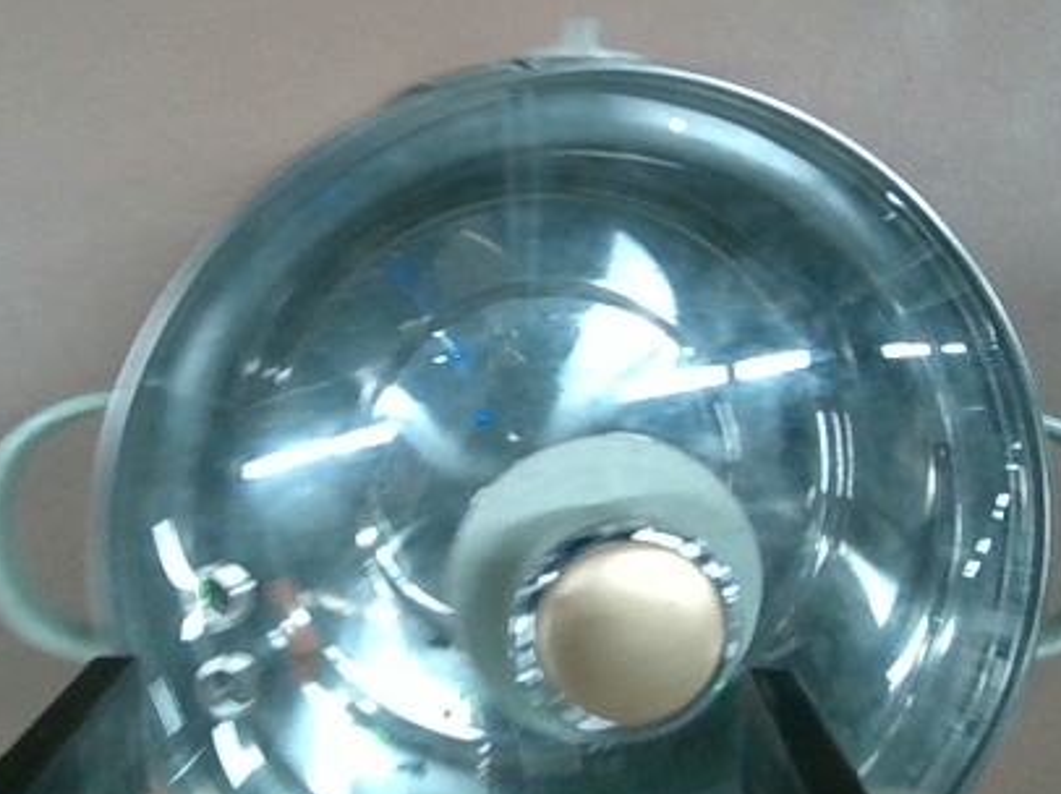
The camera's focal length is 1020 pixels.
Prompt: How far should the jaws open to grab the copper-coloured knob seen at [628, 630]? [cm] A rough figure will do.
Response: about 4 centimetres

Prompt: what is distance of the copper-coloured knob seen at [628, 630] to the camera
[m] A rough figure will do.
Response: about 0.19 metres

